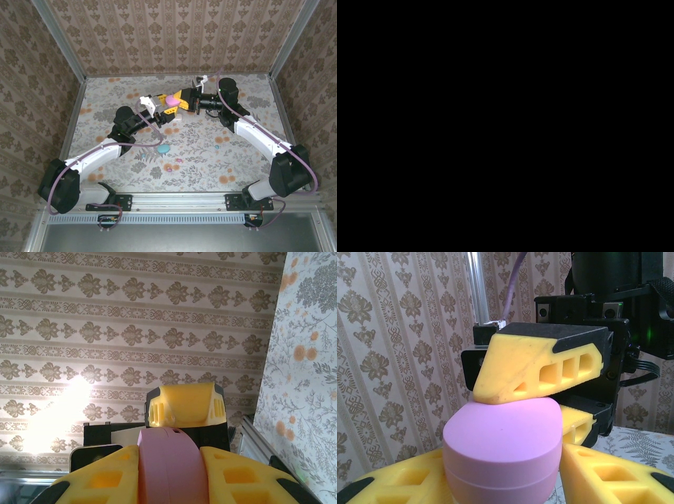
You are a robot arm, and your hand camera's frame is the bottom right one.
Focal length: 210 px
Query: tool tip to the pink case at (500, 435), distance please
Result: 1.3 inches
